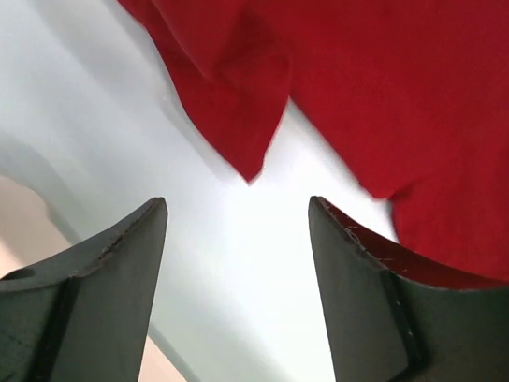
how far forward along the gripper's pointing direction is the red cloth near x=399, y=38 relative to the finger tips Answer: around 9.4 cm
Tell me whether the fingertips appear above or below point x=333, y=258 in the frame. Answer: above
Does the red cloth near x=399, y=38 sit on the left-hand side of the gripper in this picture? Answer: nope
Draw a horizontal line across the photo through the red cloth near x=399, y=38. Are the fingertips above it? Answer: nope
